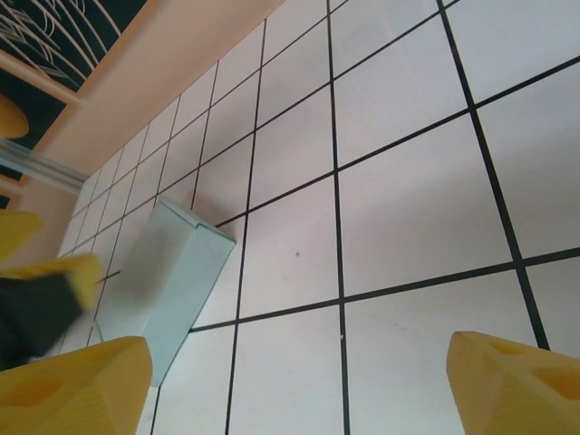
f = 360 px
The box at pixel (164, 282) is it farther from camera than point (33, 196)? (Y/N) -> N
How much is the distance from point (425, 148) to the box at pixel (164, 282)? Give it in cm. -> My estimate is 22.6 centimetres.
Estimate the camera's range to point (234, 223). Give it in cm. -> The camera is 34.0 centimetres from point (234, 223).
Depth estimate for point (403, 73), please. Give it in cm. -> That's 26.3 centimetres.
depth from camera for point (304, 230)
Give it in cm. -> Roughly 27.2 centimetres.
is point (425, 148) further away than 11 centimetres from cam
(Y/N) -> Y
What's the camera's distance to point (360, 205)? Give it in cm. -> Depth: 24.4 centimetres.
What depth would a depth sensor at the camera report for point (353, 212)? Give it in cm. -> The camera is 24.6 centimetres from point (353, 212).
